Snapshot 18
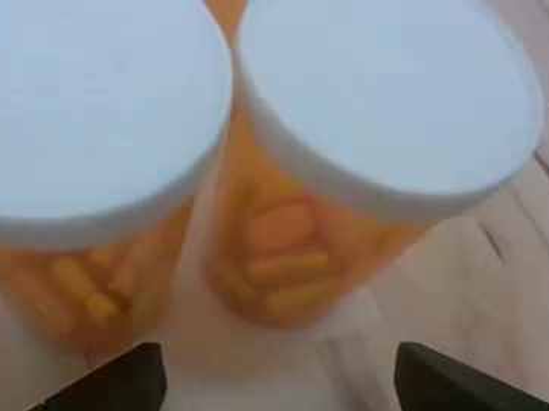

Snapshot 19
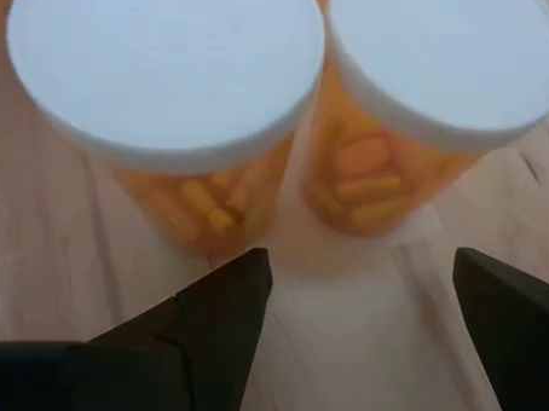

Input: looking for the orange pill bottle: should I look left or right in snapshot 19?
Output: Right
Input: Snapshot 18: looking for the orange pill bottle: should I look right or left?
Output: Right
